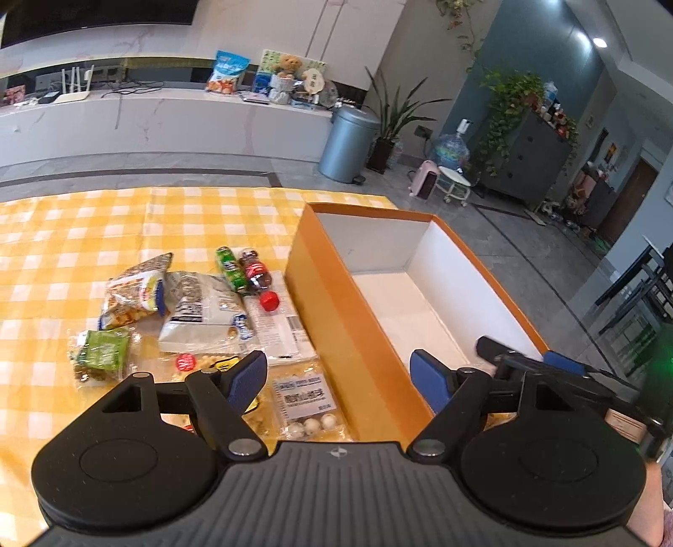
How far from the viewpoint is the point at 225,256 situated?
0.35m

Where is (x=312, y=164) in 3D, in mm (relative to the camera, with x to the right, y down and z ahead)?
(-152, -649, 1660)

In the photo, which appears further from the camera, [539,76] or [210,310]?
[539,76]

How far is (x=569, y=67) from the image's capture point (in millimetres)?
1857

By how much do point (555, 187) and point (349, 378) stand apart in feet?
12.87

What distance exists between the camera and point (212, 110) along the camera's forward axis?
1.25 metres

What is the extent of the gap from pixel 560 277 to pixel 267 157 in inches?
81.34

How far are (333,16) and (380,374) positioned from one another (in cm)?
184.5

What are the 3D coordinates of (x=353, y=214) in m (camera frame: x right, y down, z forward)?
(0.016, -0.078, 0.360)

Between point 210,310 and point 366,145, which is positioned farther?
point 366,145

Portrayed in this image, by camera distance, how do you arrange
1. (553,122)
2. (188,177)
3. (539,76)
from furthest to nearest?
(553,122), (539,76), (188,177)

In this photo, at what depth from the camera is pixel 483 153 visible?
7.285ft

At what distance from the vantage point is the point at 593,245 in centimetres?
318.8

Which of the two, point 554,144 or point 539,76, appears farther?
point 554,144

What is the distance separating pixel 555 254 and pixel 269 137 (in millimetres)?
2299

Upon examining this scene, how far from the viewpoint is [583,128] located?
254.2 centimetres

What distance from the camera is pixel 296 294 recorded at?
1.187 feet

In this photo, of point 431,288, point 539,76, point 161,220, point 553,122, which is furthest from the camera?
point 553,122

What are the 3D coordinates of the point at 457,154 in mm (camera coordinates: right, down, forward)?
(841, -903, 2005)

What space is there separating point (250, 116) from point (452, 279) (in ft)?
4.51

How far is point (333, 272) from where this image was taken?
0.927ft

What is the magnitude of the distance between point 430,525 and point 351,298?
0.22m

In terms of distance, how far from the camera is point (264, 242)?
42.4cm
